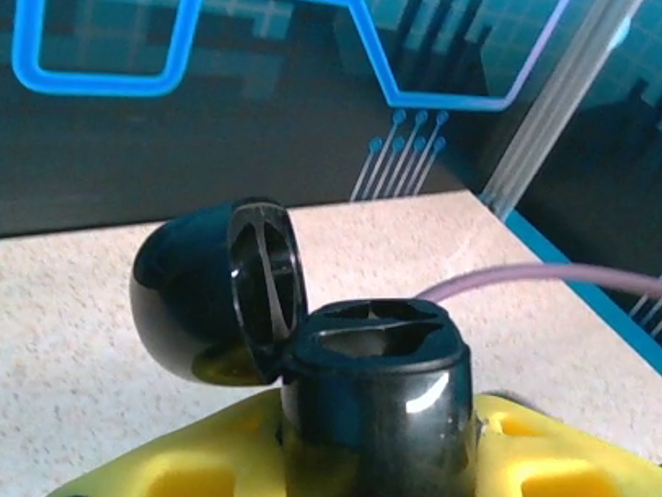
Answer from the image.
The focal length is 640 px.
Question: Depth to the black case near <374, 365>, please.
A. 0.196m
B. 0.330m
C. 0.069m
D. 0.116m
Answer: C

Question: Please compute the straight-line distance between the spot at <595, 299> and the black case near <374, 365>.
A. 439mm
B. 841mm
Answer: B

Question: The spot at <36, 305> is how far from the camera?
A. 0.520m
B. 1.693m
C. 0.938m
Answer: A

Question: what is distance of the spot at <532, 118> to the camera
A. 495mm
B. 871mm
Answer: B

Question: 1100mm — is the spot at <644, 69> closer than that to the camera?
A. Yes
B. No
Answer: A

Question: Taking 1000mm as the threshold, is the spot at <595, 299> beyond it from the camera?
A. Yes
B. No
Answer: B

